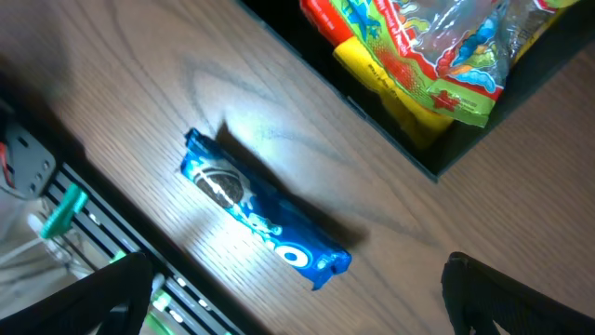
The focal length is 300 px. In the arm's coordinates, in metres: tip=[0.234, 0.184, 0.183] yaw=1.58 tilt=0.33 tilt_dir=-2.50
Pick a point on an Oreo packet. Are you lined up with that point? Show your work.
Oreo packet: at (257, 205)
Going straight down, the gripper lands at: (336, 169)
Offset right in the picture ≈ -0.066 m
Offset up in the picture ≈ -0.028 m
Picture right, in the arm's axes = (cos(yaw), sin(yaw)) = (cos(1.58), sin(1.58)) = (-0.009, 1.000)
Picture up, in the arm's axes = (-sin(yaw), cos(yaw)) = (-1.000, -0.009)
Move = offset right * picture right + offset up * picture up = -0.066 * (-0.009, 1.000) + (-0.028) * (-1.000, -0.009) = (0.029, -0.066) m
Goal = tip + move = (0.234, 0.184) + (0.029, -0.066) = (0.263, 0.118) m
Distance to move = sqrt(0.029^2 + (-0.066)^2) = 0.072 m
Lined up (within 0.02 m)? 0.072 >= 0.02, so no
